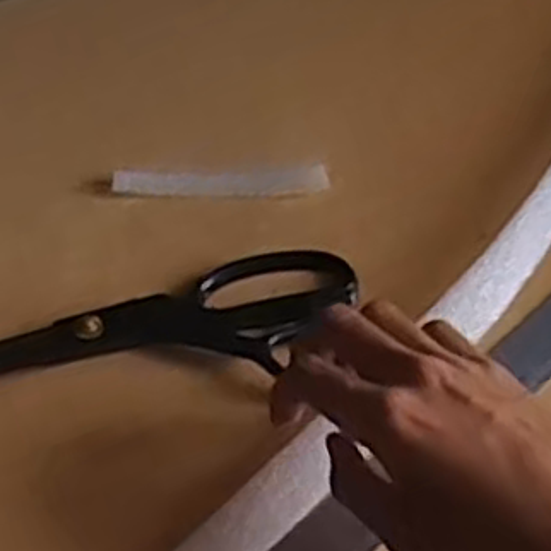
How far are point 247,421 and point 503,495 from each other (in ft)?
0.454

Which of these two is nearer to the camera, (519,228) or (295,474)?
(295,474)

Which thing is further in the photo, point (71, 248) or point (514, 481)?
point (71, 248)

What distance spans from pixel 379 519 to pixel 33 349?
0.625ft

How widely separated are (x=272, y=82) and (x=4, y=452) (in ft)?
0.875

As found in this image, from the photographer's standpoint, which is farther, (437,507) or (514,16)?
(514,16)

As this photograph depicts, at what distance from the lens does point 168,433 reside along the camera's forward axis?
0.482m

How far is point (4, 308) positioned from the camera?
0.524 meters

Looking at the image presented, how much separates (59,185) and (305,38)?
0.563 feet

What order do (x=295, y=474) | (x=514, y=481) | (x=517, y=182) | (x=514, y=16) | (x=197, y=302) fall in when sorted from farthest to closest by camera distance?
1. (x=514, y=16)
2. (x=517, y=182)
3. (x=197, y=302)
4. (x=295, y=474)
5. (x=514, y=481)

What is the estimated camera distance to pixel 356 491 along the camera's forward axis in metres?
0.413

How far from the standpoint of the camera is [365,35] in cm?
63.8

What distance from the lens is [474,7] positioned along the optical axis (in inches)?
25.82

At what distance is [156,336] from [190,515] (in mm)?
88

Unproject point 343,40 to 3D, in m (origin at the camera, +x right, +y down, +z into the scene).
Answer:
(0.040, -0.138, 0.633)

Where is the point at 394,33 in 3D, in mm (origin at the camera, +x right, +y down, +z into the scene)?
(70, -144, 640)

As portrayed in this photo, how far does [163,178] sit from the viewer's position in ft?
1.853

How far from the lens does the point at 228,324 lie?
0.513 meters

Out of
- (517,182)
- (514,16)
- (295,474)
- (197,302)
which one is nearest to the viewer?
(295,474)

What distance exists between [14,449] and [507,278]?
24.6cm

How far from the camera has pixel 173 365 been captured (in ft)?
1.635

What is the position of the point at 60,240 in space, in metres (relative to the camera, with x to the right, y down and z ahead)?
(-0.111, -0.018, 0.549)

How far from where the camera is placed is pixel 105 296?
1.742 ft
